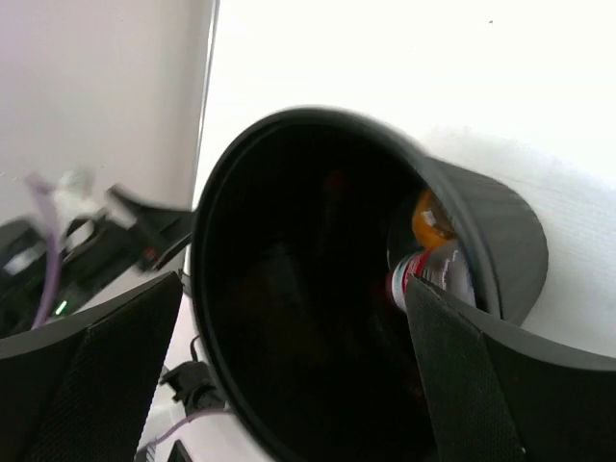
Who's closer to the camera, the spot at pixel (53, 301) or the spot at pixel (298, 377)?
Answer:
the spot at pixel (298, 377)
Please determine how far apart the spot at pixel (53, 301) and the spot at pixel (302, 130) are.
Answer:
0.350 m
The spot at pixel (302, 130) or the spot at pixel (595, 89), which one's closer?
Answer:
the spot at pixel (302, 130)
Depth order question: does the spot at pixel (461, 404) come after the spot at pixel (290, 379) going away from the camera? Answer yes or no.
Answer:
no
